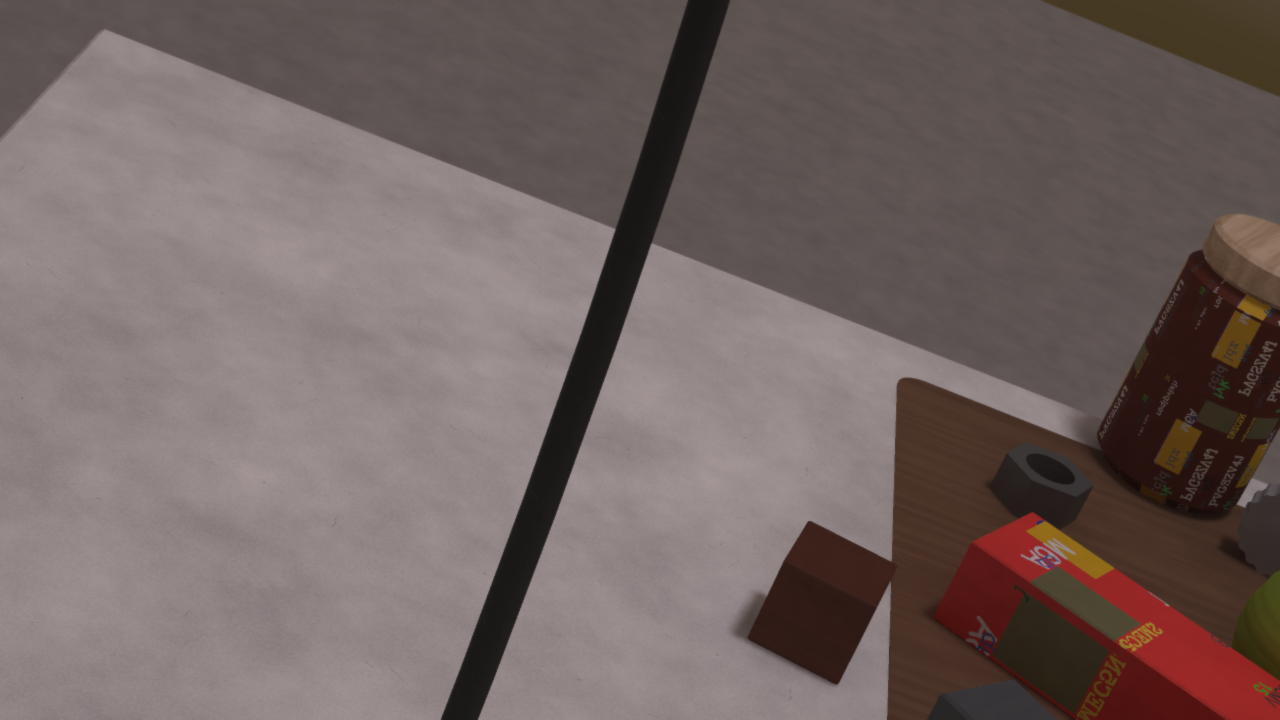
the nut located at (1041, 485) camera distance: 98.1 cm
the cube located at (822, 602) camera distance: 82.4 cm
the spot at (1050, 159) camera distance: 448.5 cm
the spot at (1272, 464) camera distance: 365.8 cm
